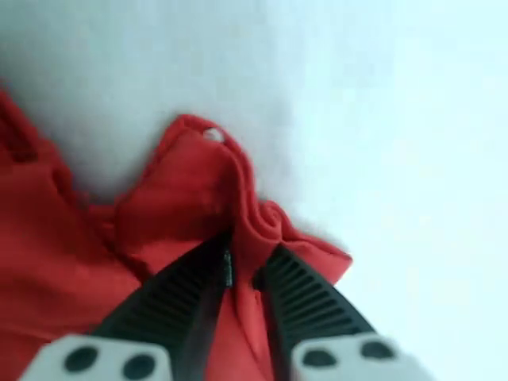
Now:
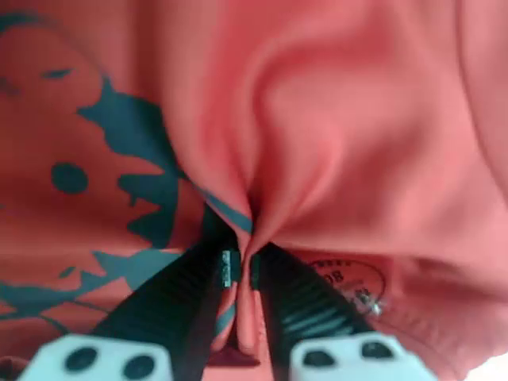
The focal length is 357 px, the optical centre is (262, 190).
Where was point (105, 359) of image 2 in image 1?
on the gripper
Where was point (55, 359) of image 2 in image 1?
on the gripper
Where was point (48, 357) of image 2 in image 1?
on the gripper
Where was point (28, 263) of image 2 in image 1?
out of view
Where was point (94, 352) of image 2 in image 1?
on the gripper
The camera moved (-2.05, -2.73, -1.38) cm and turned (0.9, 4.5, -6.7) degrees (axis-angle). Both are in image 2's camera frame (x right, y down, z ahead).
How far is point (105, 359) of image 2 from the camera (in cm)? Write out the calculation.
In image 1: it moves with the camera, so can't triangulate
Estimated depth ≈ 7.2 cm
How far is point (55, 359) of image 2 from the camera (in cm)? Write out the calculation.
In image 1: it moves with the camera, so can't triangulate
Estimated depth ≈ 7.2 cm
